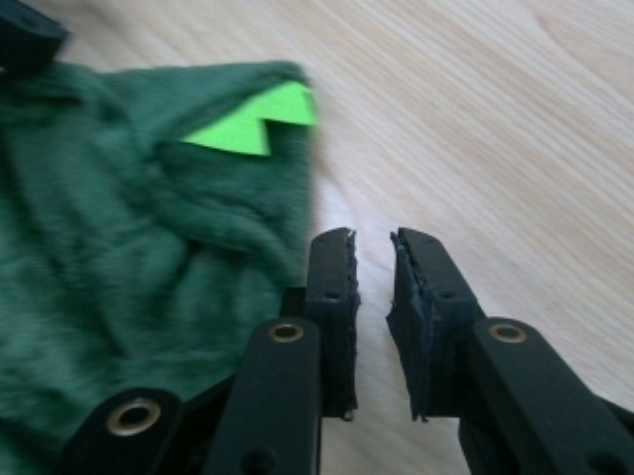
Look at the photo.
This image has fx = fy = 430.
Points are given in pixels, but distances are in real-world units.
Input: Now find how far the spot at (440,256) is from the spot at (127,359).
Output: It's about 8.5 cm.
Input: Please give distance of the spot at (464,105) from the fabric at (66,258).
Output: Looks like 13.3 cm.
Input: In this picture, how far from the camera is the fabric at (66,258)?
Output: Approximately 12.6 cm.
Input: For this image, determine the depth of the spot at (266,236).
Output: 11.5 cm from the camera.
